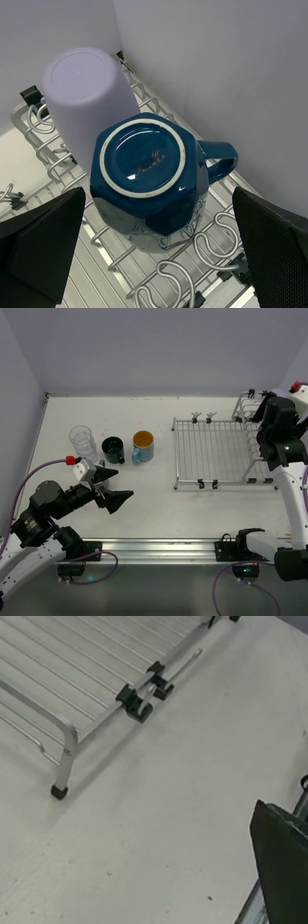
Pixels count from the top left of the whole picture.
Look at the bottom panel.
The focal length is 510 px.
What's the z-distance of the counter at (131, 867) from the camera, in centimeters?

46.3 cm or so.

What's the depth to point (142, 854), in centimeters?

It's roughly 47.4 cm from the lens.

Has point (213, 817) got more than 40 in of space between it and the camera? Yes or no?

no

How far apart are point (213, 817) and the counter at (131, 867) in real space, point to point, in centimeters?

Around 10.7 cm.

